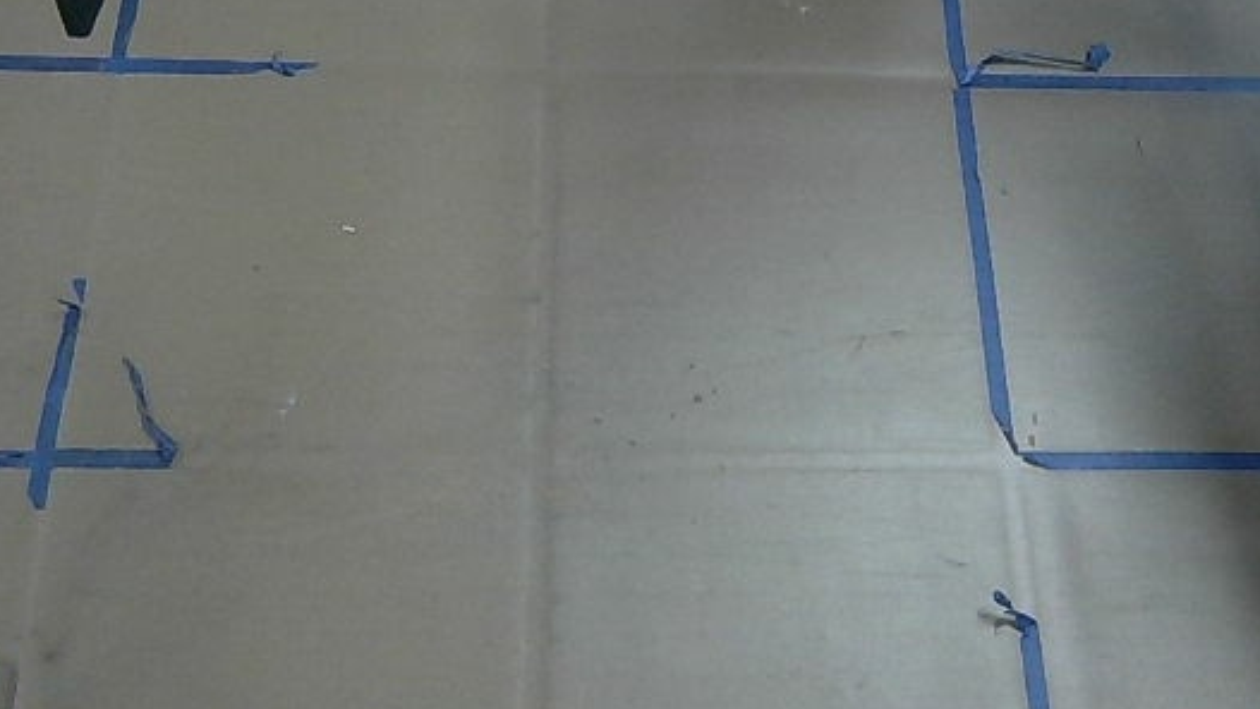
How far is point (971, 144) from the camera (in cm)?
96.2
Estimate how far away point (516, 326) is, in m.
0.890
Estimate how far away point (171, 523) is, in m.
0.831
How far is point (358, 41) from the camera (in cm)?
98.1
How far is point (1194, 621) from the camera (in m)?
0.831
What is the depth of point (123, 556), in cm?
82.3
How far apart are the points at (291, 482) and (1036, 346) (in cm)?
39.8
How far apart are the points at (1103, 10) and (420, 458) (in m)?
0.492
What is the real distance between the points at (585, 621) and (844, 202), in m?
0.279
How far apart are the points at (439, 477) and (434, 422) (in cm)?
3.3
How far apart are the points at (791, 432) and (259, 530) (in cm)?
27.3
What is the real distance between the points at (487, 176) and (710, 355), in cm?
16.4
